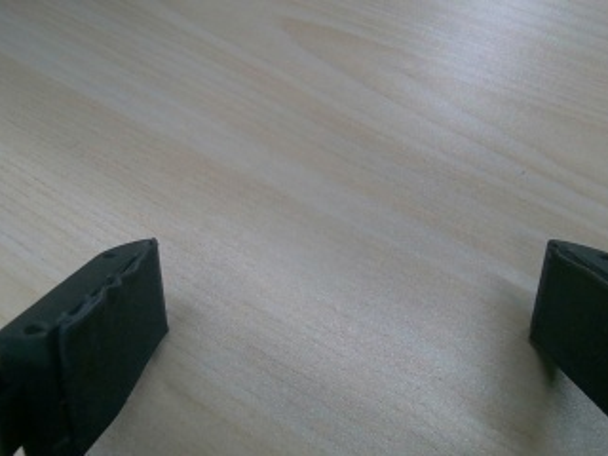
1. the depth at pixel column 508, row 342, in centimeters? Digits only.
9.9
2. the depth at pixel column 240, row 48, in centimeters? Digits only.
14.8
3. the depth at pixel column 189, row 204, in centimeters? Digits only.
11.8
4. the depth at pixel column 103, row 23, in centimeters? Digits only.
15.5
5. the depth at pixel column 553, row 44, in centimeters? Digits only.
14.7
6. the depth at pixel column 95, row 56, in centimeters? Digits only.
14.7
